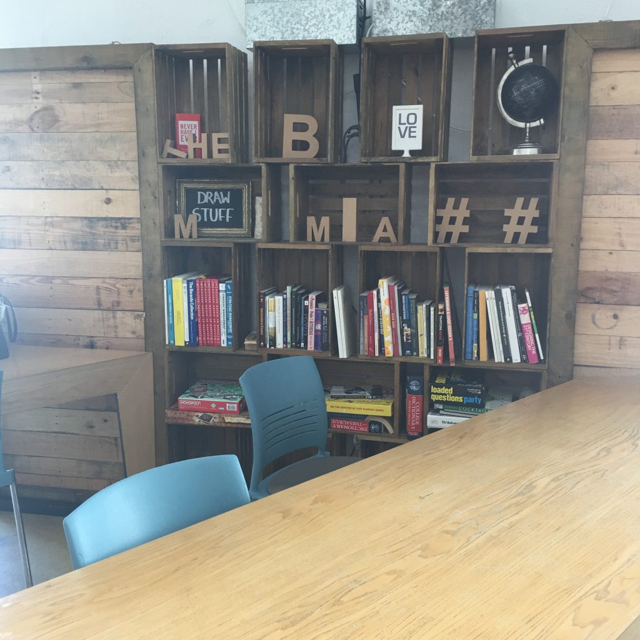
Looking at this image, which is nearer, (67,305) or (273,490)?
(273,490)

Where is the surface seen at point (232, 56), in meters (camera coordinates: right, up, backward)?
(-0.36, 1.09, -2.81)

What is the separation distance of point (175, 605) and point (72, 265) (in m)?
2.26

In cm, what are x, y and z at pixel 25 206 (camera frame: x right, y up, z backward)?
(-134, 51, -306)

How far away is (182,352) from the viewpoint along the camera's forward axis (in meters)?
3.19

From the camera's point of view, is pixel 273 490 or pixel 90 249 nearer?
pixel 273 490

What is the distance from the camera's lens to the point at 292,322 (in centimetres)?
293

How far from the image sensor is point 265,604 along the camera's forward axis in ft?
3.61

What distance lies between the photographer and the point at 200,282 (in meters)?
2.97

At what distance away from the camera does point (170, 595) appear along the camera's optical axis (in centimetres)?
113

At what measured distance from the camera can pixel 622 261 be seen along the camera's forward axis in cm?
258

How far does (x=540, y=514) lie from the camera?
1427mm

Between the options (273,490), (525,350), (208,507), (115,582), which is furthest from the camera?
(525,350)

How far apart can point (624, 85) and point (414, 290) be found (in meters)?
1.15

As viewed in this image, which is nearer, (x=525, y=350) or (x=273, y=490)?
(x=273, y=490)

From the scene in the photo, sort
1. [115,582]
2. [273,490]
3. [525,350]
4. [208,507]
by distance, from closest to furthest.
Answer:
[115,582] < [208,507] < [273,490] < [525,350]

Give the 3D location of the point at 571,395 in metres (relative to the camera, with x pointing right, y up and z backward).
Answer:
(0.88, -0.26, -2.36)

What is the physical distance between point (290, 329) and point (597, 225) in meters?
1.30

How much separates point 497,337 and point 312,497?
143 centimetres

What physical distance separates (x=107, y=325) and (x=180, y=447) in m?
0.67

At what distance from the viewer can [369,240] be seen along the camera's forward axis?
3020mm

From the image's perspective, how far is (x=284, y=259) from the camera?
315 centimetres

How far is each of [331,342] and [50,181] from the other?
4.77 ft
